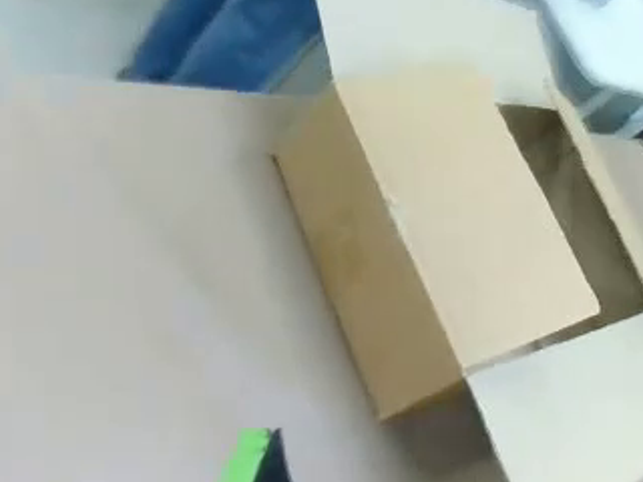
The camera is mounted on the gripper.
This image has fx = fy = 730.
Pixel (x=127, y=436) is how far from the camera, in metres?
About 0.433m
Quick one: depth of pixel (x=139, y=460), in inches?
About 16.9in
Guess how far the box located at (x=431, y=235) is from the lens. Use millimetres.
About 511mm
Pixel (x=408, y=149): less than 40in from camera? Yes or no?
Yes
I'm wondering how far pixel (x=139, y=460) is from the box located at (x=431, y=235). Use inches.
About 9.8in
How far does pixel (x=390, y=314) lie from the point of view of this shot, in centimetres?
About 52.7cm
